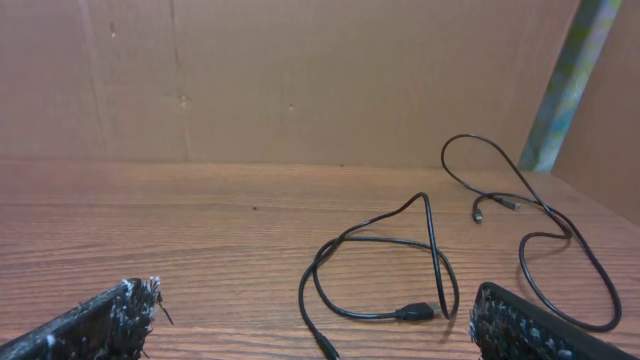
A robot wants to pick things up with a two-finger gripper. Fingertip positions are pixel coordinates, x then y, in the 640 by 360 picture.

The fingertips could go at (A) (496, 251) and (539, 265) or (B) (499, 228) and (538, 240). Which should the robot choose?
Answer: A

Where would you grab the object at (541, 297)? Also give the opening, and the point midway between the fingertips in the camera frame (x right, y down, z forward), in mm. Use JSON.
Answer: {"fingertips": [[505, 253], [531, 261]], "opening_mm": 29, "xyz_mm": [248, 97, 397]}

